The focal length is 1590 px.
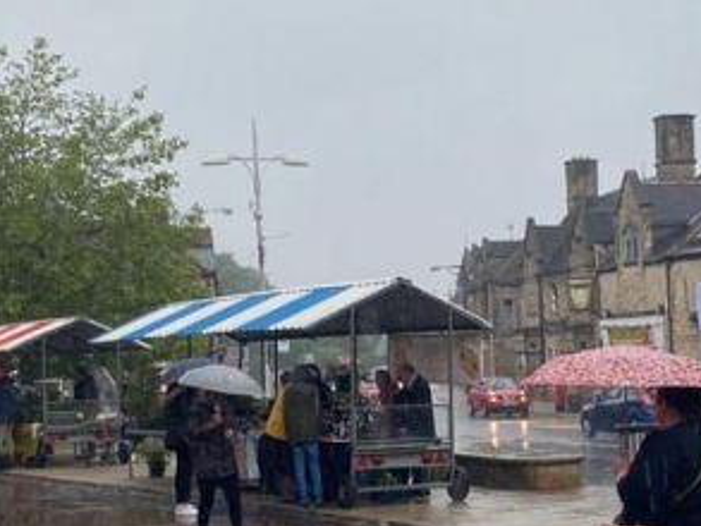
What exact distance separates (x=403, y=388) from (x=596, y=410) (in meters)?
22.6

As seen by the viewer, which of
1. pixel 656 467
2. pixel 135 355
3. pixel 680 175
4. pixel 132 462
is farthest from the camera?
pixel 680 175

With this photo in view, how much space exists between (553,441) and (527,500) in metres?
17.9

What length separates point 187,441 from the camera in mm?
16985

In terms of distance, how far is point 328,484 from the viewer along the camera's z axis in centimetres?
1850

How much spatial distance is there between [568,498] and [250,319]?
4.41m

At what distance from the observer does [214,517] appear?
17.9 m

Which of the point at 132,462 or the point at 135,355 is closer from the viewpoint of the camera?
the point at 132,462

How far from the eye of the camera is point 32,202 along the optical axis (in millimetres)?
32630

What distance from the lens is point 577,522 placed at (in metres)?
16.0

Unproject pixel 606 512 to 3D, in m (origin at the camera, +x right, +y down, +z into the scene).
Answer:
(2.76, 2.70, 16.93)

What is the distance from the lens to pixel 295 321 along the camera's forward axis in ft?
59.3

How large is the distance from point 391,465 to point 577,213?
45929 millimetres

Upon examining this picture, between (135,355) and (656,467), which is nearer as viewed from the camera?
(656,467)

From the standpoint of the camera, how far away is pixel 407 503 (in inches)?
720

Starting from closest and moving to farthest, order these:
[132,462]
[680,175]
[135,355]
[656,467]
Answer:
[656,467] → [132,462] → [135,355] → [680,175]

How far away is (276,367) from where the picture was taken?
2397cm

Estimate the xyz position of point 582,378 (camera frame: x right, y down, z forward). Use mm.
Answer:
(1345, 672, 9135)

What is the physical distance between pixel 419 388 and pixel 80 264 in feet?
50.7

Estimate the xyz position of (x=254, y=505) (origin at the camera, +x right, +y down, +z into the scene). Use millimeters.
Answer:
(-1137, 2906, 19059)

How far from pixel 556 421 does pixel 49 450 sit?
76.5 feet

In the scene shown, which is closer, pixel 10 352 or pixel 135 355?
pixel 10 352

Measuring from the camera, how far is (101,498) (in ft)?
69.0
